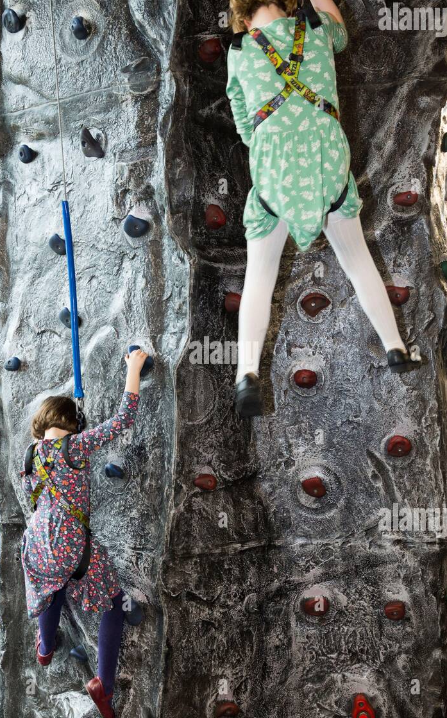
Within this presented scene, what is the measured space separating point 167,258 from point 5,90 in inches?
56.2

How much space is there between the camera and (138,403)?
3548mm

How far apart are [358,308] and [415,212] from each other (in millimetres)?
527

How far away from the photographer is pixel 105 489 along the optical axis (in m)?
3.63

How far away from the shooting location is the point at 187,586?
3441 millimetres

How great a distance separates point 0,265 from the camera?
160 inches

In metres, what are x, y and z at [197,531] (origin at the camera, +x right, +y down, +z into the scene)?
(-0.12, 0.83, 3.46)

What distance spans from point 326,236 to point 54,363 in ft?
5.22

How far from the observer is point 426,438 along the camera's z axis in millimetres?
3488

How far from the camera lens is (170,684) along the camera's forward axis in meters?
3.36

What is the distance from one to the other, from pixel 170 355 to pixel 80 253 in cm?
78

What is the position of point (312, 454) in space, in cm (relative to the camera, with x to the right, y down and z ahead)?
(45, 48, 361)

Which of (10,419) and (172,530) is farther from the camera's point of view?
(10,419)

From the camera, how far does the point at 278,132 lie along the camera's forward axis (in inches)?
116

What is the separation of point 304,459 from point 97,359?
116 centimetres

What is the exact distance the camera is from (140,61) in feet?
11.6

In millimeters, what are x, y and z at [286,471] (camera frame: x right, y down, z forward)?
(318, 568, 3649)

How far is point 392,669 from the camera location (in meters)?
3.50

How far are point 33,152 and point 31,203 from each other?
263 millimetres
